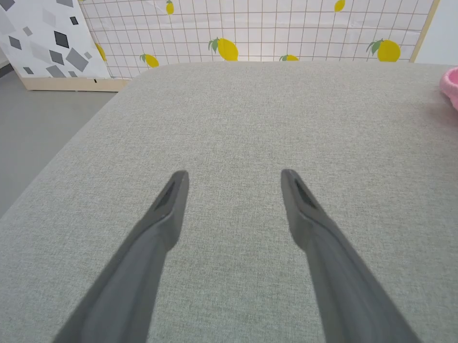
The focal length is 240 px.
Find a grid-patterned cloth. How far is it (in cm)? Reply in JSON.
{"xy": [280, 26], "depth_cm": 83.3}
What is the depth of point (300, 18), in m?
0.804
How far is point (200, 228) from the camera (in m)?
0.204
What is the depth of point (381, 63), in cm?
40.0
